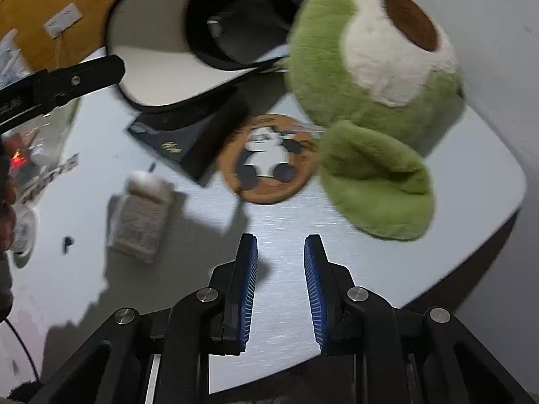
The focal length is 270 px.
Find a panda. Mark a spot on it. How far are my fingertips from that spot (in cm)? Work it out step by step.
Where the fingertips would meet: pixel (283, 248), depth ≈ 12.9 cm
Panda: pixel (269, 158), depth ≈ 25.8 cm
Ahead = object depth − fingertip depth = 25.8 − 12.9 = 12.9 cm
Right of the fingertips ≈ -1.2 cm
Down from the fingertips ≈ -5.0 cm
Straight-line distance = √(ahead² + right² + down²) = √(12.9² + (-1.2)² + (-5.0)²) = 13.9 cm
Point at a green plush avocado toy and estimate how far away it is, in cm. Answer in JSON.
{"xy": [371, 76], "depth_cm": 17.7}
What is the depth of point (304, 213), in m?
0.236
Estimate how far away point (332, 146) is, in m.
0.204
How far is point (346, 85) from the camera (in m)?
0.181
